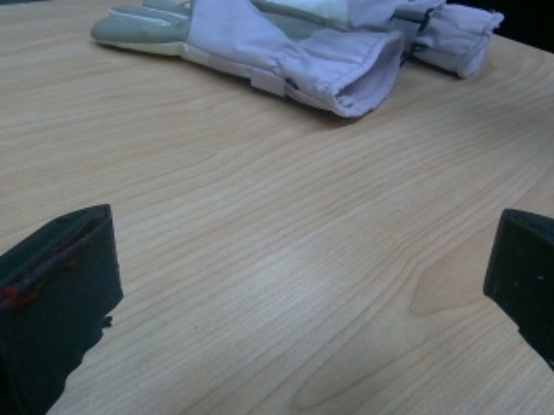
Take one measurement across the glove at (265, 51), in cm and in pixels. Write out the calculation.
Physical size ≈ 23.8 cm
Edge pixels: (105, 17), (393, 79)
Size in the image = sqrt((393 - 105)^2 + (79 - 17)^2) = 295 px
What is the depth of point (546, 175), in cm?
21.9
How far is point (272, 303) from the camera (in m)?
0.14
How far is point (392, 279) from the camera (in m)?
0.16
